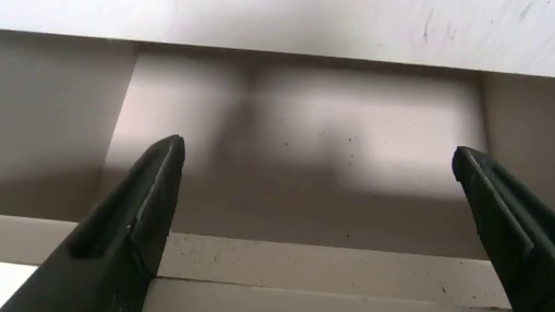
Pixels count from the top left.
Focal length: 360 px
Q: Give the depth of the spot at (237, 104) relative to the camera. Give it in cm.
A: 33.8 cm
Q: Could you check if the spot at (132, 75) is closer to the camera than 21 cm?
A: Nope
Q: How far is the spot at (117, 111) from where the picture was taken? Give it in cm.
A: 33.7 cm
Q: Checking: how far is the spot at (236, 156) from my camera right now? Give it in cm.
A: 32.4 cm
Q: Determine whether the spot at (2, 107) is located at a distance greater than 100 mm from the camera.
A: Yep
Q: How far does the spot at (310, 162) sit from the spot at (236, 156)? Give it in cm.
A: 6.7 cm
